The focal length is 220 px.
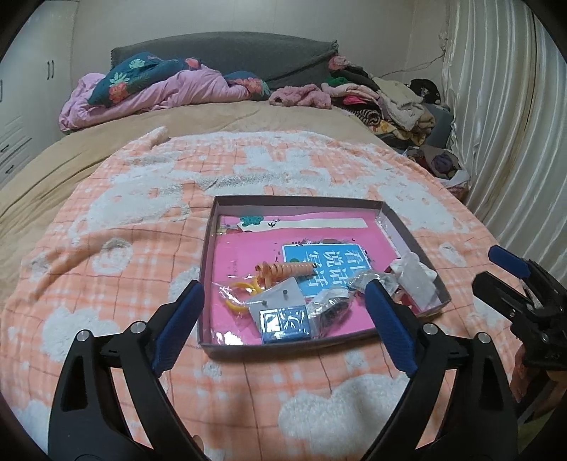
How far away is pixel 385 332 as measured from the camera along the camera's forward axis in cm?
7.9

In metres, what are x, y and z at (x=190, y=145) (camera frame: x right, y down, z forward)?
(-0.274, -0.238, 0.571)

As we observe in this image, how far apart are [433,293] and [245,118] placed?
0.937 m

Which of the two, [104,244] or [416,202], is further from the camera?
[416,202]

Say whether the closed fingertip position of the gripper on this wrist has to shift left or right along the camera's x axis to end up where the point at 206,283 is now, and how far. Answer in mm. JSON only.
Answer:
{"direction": "left", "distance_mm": 83}

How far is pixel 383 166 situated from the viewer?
0.616m

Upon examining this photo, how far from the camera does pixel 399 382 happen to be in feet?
0.561

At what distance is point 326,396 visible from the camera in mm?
161

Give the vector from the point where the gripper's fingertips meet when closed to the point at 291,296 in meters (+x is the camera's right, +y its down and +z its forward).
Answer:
(0.009, 0.040, 0.093)

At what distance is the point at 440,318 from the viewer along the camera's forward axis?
0.750ft

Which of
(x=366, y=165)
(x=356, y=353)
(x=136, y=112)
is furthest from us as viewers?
(x=136, y=112)

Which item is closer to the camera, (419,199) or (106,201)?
(106,201)

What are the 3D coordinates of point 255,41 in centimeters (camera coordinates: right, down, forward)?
(-24.3, -161.3, 139.5)

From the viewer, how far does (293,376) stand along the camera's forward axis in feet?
0.571

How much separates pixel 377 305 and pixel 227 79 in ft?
5.091

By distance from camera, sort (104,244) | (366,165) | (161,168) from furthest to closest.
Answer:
(366,165) > (161,168) > (104,244)

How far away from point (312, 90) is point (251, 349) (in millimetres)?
1619

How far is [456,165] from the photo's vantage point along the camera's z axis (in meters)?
1.195

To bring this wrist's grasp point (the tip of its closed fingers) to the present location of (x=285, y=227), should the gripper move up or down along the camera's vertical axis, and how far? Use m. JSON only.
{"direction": "up", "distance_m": 0.033}

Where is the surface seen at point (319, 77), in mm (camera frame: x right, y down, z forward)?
(331, -1347, 1638)

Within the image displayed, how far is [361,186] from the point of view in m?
0.492

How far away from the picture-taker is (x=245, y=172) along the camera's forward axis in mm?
460

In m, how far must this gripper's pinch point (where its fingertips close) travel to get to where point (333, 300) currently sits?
0.104

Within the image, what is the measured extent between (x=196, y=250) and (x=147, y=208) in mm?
148

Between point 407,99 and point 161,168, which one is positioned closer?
point 161,168

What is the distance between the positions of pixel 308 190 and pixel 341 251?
171 mm

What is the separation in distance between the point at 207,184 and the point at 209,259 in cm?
20.0
